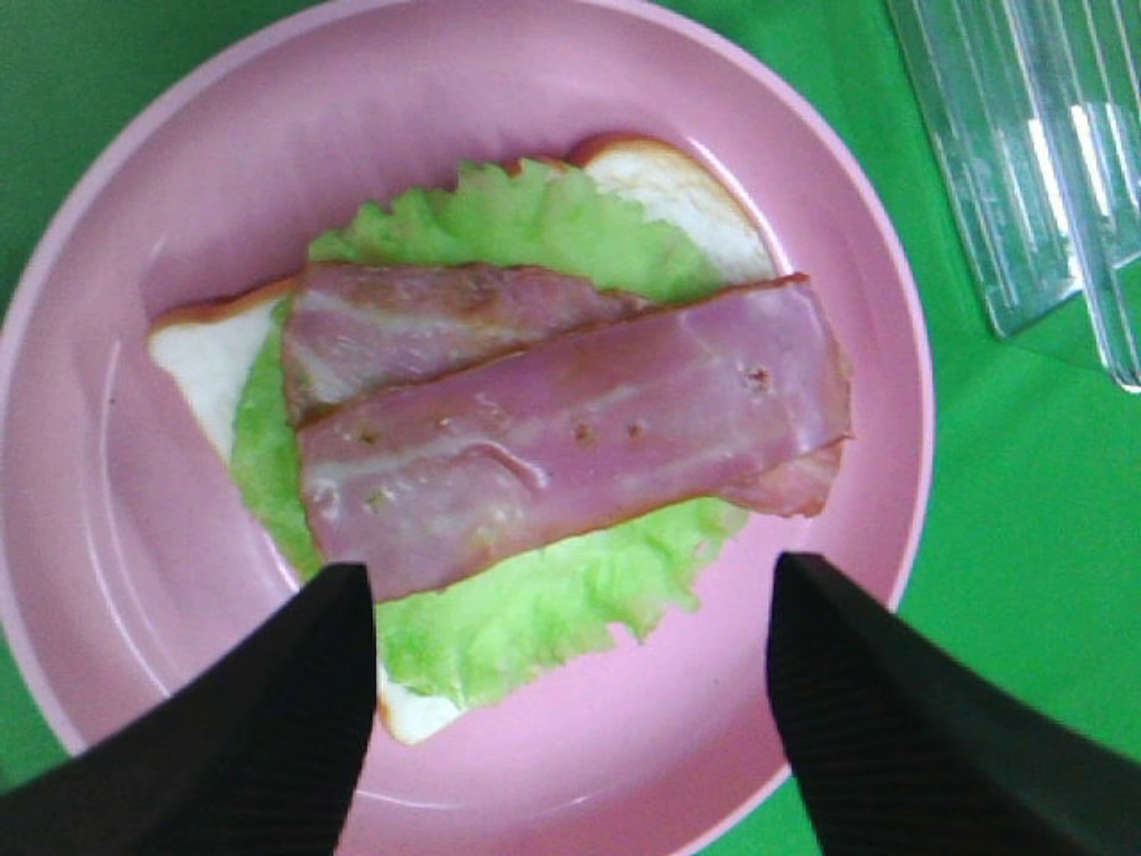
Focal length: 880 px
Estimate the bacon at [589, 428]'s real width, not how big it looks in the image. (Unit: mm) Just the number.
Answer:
44
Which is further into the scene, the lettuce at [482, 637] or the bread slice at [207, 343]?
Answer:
lettuce
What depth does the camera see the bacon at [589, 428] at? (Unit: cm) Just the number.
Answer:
19.1
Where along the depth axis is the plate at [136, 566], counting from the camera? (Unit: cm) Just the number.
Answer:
18.8
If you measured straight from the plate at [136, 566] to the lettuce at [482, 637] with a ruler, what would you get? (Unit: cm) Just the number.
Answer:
7.5
